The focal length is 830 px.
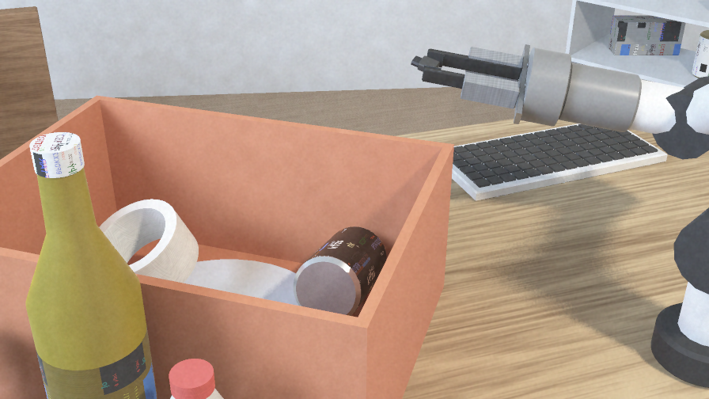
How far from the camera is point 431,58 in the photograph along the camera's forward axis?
0.918 meters

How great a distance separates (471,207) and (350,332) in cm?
50.3

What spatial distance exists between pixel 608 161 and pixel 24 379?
2.560 feet

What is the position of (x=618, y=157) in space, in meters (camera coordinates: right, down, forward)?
(0.359, -0.056, 1.133)

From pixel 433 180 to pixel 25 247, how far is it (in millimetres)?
408

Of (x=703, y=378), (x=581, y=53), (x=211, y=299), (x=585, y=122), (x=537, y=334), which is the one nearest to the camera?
(x=211, y=299)

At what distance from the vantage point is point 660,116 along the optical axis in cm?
87.3

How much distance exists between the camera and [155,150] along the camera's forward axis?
0.918 meters

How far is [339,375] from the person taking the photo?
1.957 feet

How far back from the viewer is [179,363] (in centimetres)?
57.4

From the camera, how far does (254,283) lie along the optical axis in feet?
2.888

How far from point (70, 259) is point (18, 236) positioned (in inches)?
12.22

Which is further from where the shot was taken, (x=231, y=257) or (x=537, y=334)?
(x=231, y=257)

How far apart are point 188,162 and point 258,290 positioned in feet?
0.536

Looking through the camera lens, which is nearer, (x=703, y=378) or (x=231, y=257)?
(x=703, y=378)

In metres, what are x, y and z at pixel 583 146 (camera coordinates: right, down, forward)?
(0.319, -0.073, 1.161)

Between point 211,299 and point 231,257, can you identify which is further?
point 231,257

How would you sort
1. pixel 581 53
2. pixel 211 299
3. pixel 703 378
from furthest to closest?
pixel 581 53
pixel 703 378
pixel 211 299

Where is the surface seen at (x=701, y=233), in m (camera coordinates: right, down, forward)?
(0.296, 0.029, 0.711)

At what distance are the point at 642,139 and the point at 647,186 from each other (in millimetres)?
117

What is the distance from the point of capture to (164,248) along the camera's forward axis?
0.799 m

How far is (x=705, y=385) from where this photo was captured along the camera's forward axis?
0.760 meters

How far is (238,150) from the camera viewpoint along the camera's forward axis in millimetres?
885
